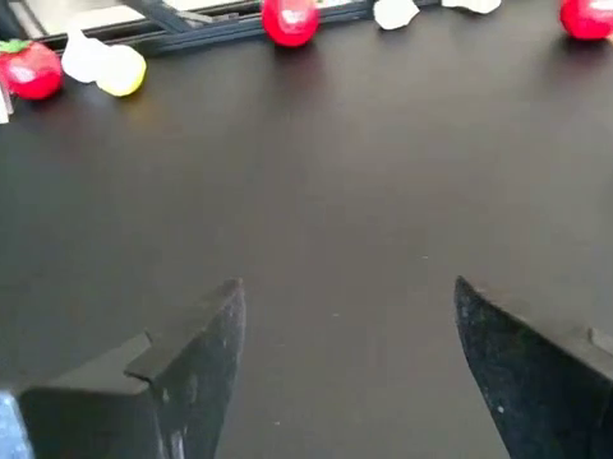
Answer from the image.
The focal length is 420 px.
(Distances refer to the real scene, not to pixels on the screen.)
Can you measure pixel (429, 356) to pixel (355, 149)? Approximately 7.9 in.
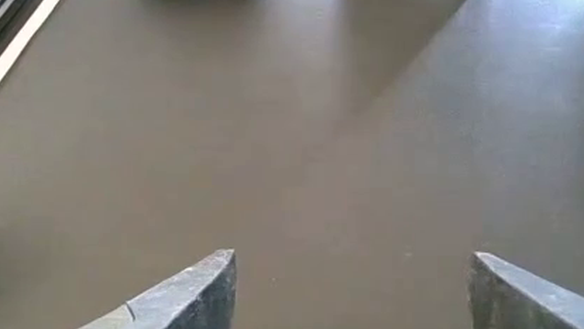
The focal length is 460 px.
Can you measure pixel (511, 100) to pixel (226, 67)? Approximately 8.0 in.
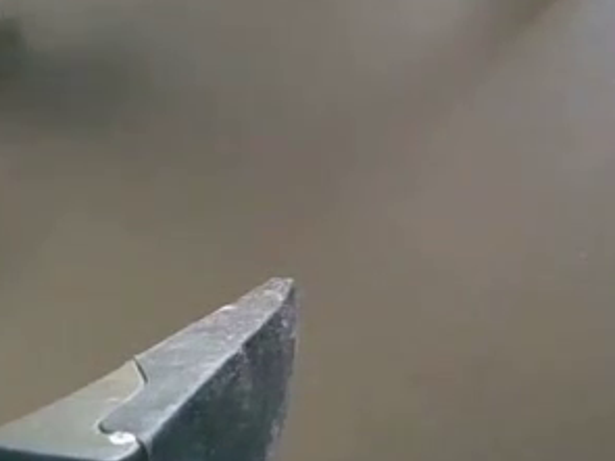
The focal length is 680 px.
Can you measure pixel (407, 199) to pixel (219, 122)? Approximately 3.6 in.
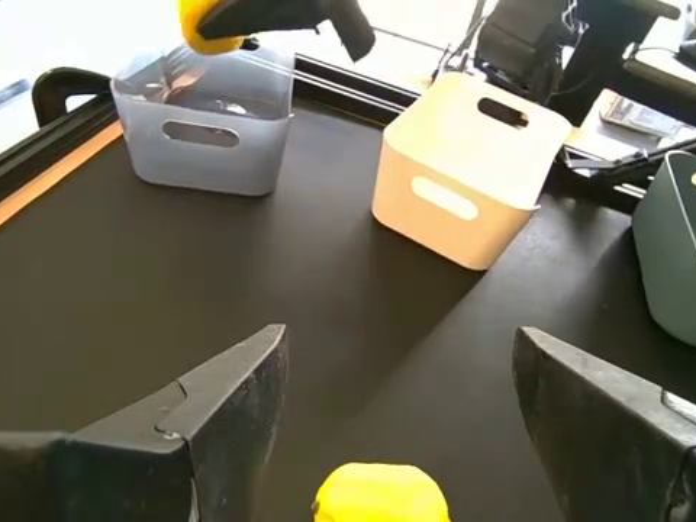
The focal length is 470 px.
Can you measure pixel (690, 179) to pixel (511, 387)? Approximately 12.8 in.
